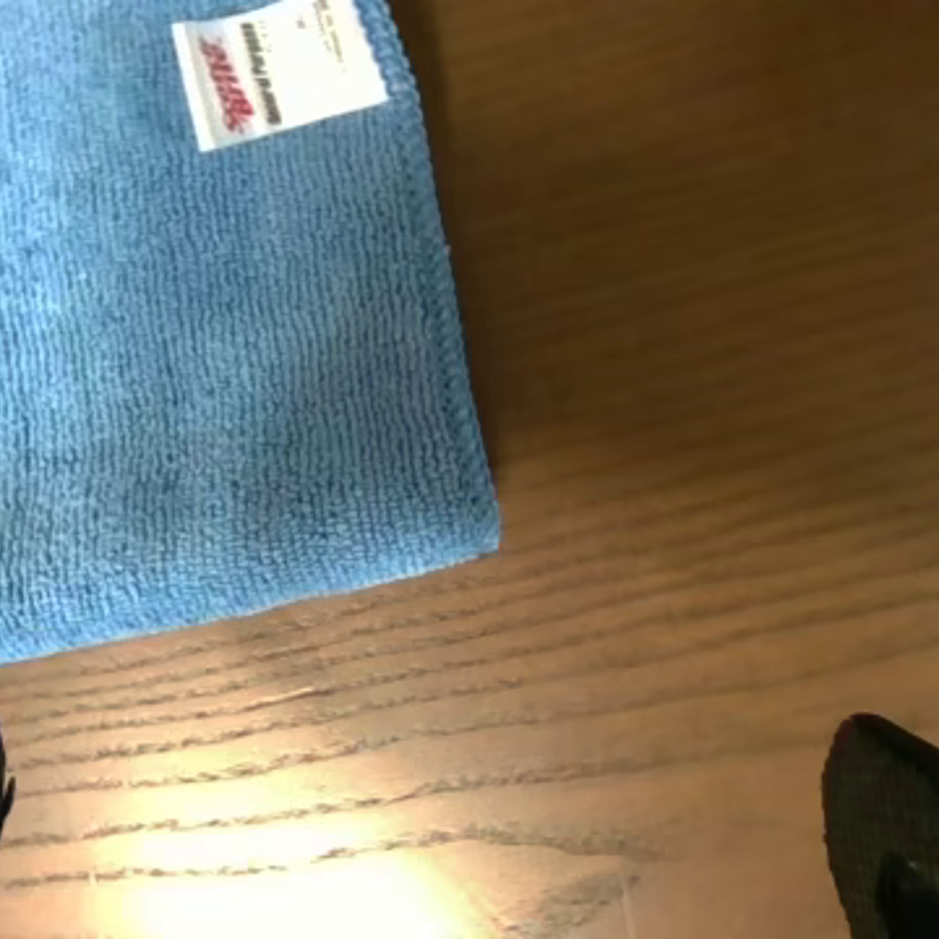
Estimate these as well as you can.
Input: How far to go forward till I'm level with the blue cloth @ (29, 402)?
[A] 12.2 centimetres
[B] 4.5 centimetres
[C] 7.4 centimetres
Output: [C]
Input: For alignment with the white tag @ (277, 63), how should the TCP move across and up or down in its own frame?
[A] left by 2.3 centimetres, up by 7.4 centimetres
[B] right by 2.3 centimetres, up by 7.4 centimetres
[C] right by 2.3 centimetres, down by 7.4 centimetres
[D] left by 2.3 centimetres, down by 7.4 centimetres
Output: [A]
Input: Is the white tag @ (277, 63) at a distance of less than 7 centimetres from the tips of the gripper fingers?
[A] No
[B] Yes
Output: [A]
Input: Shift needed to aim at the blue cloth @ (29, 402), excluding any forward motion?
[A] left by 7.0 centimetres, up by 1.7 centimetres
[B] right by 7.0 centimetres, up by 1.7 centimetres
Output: [A]
